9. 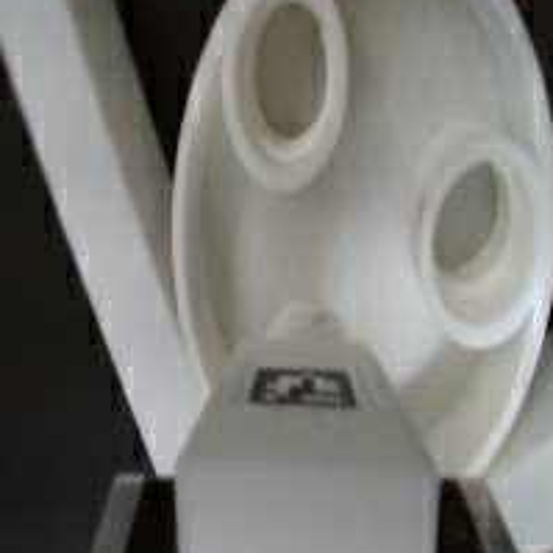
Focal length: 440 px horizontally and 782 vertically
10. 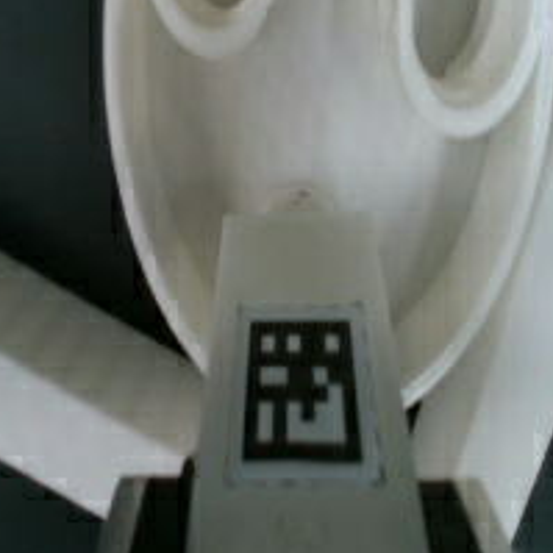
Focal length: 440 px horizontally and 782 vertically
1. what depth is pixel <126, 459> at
Around 5.1 inches.
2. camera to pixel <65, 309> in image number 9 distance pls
6.4 inches from the camera.
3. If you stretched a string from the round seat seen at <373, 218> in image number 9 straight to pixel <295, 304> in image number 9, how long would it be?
1.2 inches
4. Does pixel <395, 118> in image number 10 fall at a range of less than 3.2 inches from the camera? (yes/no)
No.
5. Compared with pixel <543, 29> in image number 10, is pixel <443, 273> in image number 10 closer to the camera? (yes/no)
No.
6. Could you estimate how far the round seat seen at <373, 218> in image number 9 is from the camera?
I'd say 5.5 inches.
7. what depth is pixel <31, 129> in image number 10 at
The depth is 5.5 inches.
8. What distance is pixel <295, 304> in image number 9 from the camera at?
Looks like 5.8 inches.
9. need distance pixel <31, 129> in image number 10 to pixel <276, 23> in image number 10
I'd say 3.2 inches.
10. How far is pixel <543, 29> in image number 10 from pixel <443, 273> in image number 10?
roughly 1.7 inches
